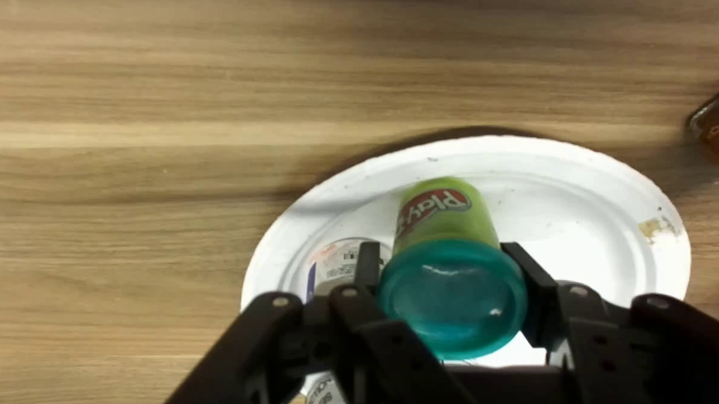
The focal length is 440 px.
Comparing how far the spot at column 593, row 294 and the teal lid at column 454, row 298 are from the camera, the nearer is the spot at column 593, row 294.
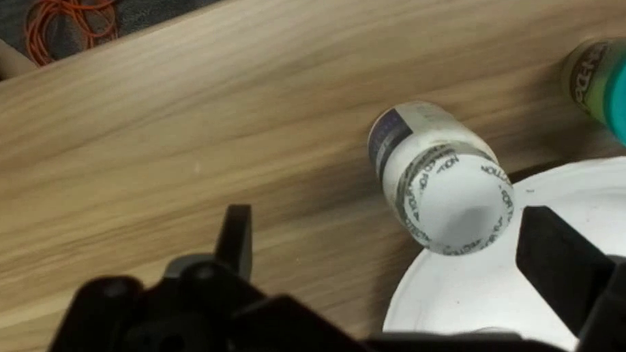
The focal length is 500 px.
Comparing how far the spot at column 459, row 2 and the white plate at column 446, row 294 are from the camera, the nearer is the spot at column 459, row 2.
